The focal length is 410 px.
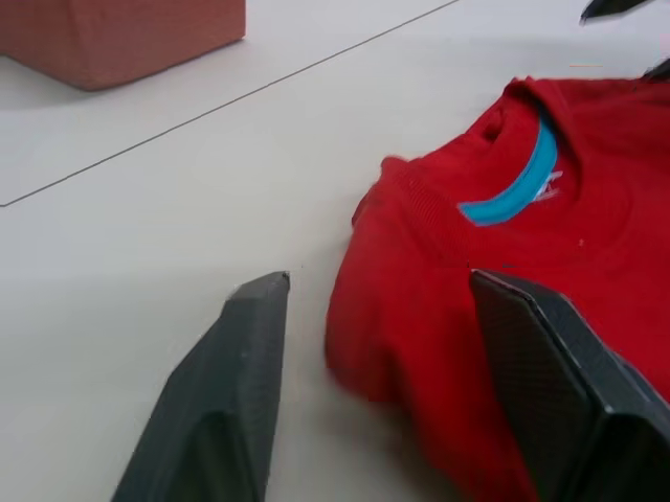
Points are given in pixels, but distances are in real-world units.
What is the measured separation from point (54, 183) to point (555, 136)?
8.22 inches

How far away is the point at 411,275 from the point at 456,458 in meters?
0.04

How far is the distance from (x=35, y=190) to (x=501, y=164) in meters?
0.18

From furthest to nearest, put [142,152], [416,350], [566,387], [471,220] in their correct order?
[142,152], [471,220], [416,350], [566,387]

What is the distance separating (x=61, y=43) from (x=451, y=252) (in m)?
0.22

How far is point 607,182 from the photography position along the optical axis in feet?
0.52

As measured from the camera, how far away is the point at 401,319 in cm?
9.0

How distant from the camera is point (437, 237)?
120mm

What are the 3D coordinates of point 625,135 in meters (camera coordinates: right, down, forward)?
(0.127, -0.050, 0.177)

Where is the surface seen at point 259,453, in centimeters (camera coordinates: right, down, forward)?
(-1.2, 3.3, 6.6)

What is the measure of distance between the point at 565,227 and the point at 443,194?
0.150 ft

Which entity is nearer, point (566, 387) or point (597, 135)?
point (566, 387)

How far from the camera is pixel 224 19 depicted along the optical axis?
0.884 feet

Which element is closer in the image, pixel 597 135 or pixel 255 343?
pixel 255 343

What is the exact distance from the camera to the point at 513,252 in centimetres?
12.7

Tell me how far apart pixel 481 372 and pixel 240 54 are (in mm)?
267

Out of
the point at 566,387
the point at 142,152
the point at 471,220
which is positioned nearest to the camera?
the point at 566,387

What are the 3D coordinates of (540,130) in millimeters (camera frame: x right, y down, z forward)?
(89, -52, 176)

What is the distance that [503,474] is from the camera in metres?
0.07

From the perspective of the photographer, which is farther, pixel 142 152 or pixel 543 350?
pixel 142 152

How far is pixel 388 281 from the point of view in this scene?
0.10 meters

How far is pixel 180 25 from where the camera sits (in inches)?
9.62

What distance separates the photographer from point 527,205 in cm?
14.8
